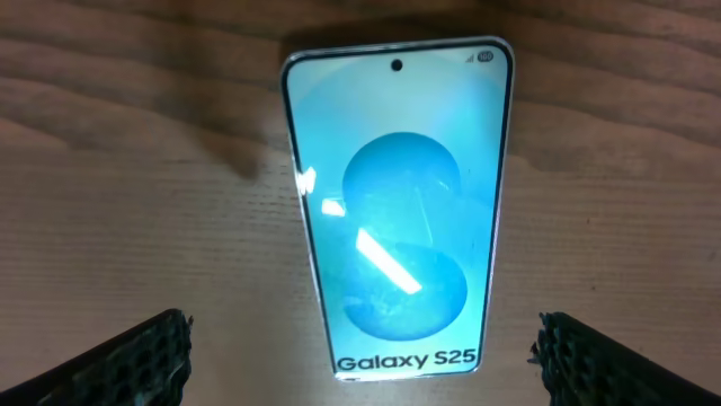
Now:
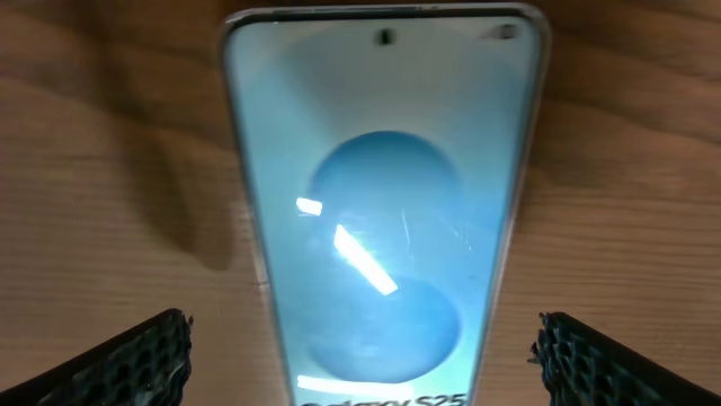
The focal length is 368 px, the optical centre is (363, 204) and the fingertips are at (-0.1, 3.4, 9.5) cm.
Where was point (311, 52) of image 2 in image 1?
[345, 78]
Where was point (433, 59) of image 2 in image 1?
[432, 78]
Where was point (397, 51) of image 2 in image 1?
[406, 74]
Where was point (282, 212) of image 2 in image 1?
[323, 198]
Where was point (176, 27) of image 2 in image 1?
[250, 66]
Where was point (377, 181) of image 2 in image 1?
[395, 169]
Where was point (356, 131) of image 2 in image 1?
[378, 133]
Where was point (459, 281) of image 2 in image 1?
[463, 249]
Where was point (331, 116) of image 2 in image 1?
[360, 123]
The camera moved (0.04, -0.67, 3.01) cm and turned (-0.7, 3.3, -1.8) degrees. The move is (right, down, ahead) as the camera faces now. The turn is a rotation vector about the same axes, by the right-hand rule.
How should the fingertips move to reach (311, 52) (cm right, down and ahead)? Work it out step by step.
In image 1: (345, 78)
Lens distortion: small
With the camera's turn undone = (345, 78) rotated by (0.7, -3.3, 1.8) degrees = (328, 72)
Disparity in y = 72 - 52 = 20 px
Pixels from centre = 72 - 204 = -132 px
Depth = (focal length × move down - pixels from centre × move ahead) / disparity = (368 × (-0.67) - (-132) × 3.01) / 20 = (-246.56 - (-397.32)) / 20 = 150.76 / 20 = 7.5 cm
Right of the camera = (x - centre x) × depth / focal length = (311 - 363) × 7.5 / 368 = -1.1 cm
Down from the camera = (y - centre y) × depth / focal length = (52 - 204) × 7.5 / 368 = -3.1 cm
Offset = (right, down, depth) - fingertips = (-1.1, -3.1, 7.5) - (-0.1, 3.4, 9.5) = (-1.0, -6.5, -2.0) cm
Between the fingers? no
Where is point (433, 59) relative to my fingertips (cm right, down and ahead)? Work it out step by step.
In image 1: (432, 78)
Lens distortion: small, but the shift is too small to rely on once the turn is undone
Estimated depth ≈ 8.0 cm
Right of the camera = (x - centre x) × depth / focal length = (433 - 363) × 8.0 / 368 = 1.5 cm
Down from the camera = (y - centre y) × depth / focal length = (59 - 204) × 8.0 / 368 = -3.2 cm
Offset = (right, down, depth) - fingertips = (1.5, -3.2, 8.0) - (-0.1, 3.4, 9.5) = (1.6, -6.6, -1.5) cm
Between the fingers? no
